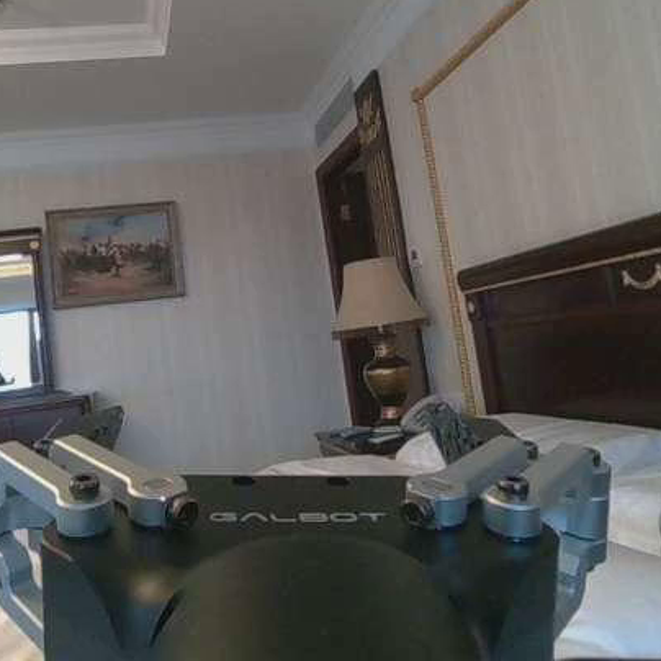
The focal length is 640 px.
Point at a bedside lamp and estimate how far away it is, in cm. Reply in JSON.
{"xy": [377, 301], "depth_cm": 267.6}
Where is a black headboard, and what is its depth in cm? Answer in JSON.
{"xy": [638, 321], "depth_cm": 158.7}
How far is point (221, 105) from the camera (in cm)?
390.6
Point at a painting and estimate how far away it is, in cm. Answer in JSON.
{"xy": [112, 252], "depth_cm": 392.8}
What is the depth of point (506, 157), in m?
2.14
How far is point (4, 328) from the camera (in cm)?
374.2
